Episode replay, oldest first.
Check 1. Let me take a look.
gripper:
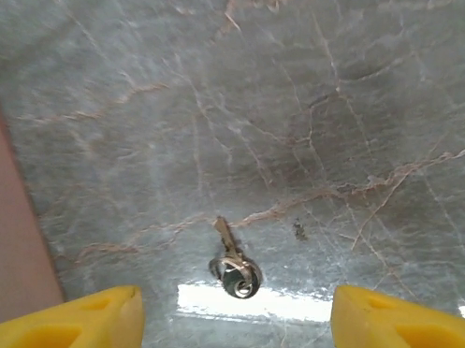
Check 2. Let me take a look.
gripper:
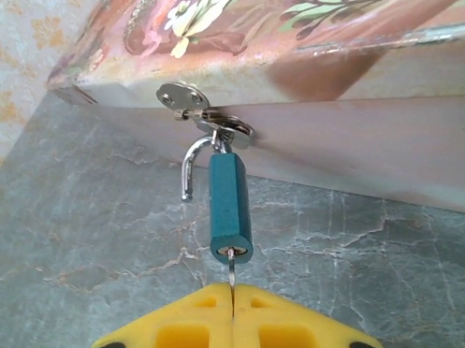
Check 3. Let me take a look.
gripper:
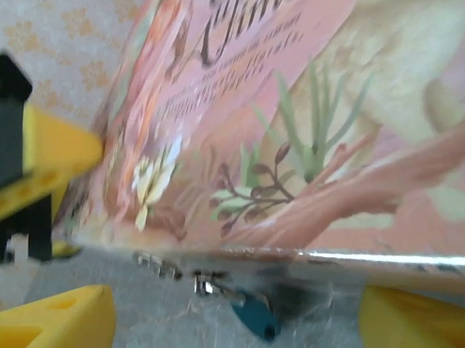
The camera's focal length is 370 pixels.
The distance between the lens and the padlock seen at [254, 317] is 15 centimetres.
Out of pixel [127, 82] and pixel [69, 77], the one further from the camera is pixel [69, 77].
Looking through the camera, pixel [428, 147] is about 5 centimetres away.
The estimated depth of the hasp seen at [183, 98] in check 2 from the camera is 11 centimetres.
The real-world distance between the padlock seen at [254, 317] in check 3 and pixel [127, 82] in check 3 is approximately 14 centimetres.
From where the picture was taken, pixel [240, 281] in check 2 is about 16 centimetres away.
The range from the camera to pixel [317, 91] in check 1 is 11 centimetres.
